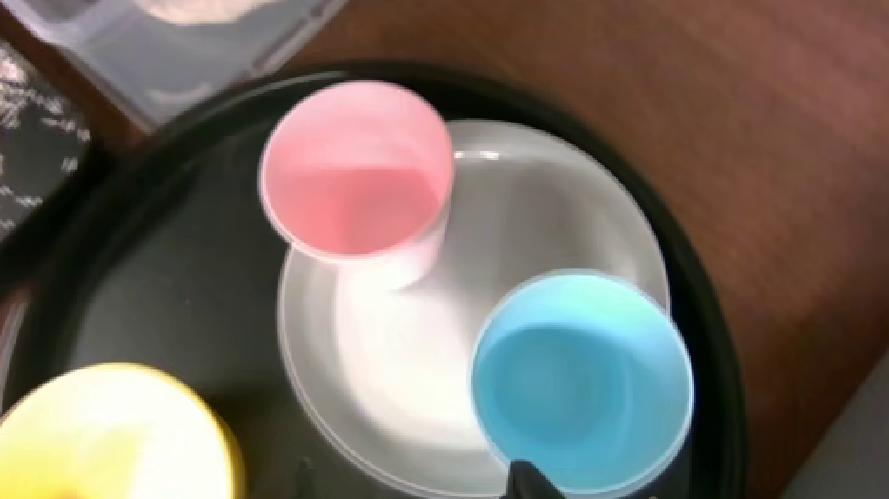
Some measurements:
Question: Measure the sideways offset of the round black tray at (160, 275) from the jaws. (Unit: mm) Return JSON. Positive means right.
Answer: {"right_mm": -138}

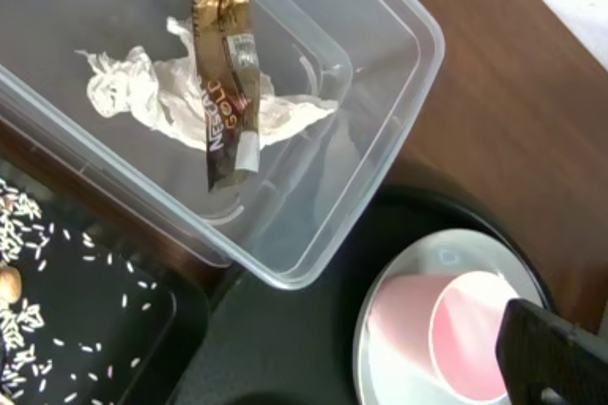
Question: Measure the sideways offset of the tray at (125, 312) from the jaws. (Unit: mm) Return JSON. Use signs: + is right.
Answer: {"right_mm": -79}

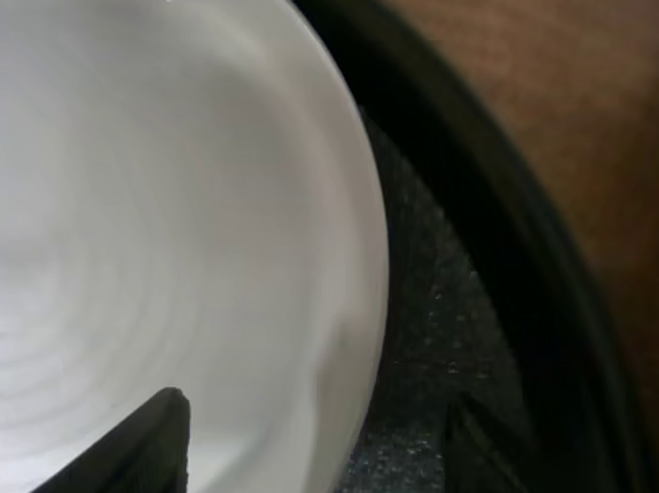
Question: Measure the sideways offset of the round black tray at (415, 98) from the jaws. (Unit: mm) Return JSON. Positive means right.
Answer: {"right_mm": 23}

